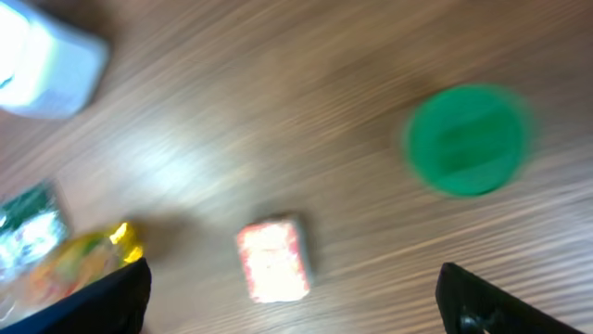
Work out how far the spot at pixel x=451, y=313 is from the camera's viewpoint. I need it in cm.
9 centimetres

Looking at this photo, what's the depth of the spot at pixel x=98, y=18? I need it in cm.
32 centimetres

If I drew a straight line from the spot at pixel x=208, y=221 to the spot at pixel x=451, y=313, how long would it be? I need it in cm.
28 centimetres

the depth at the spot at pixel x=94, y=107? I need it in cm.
34 centimetres

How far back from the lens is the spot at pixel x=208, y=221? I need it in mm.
325 millimetres

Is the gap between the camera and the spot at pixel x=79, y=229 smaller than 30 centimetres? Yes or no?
No

